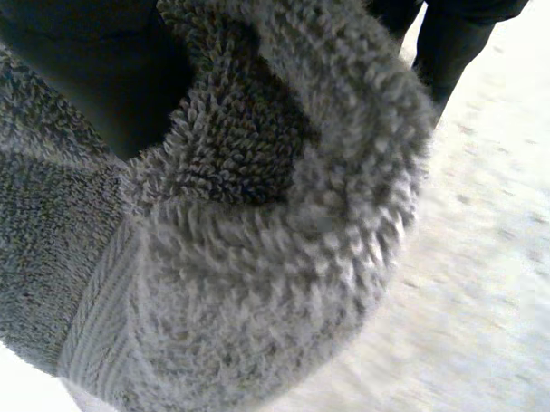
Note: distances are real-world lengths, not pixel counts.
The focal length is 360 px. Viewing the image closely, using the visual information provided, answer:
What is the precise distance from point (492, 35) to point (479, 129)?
17.7cm

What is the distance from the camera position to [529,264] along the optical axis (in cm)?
50.9

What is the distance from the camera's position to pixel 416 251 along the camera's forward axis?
0.52 metres

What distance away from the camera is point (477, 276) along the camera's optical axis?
1.661 ft

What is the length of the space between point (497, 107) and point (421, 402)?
45.7cm

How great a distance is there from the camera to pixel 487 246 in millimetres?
516

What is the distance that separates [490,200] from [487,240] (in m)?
0.06

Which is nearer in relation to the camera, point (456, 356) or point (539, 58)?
point (456, 356)

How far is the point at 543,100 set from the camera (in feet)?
1.86

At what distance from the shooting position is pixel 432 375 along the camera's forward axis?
47.7cm

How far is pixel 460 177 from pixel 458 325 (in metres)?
0.21

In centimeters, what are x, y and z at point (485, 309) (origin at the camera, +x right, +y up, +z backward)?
(29.1, -14.3, -49.6)

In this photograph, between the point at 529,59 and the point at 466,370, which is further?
the point at 529,59

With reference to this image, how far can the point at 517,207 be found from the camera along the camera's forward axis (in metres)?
0.53

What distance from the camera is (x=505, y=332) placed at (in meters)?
0.49

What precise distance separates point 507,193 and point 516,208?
2.5 centimetres

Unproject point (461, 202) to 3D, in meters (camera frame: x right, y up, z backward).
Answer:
(0.278, 0.005, -0.532)

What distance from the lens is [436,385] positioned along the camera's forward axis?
47.4cm

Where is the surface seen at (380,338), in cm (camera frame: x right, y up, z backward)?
(14.3, -18.0, -49.0)

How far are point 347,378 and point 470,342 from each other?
0.17 meters
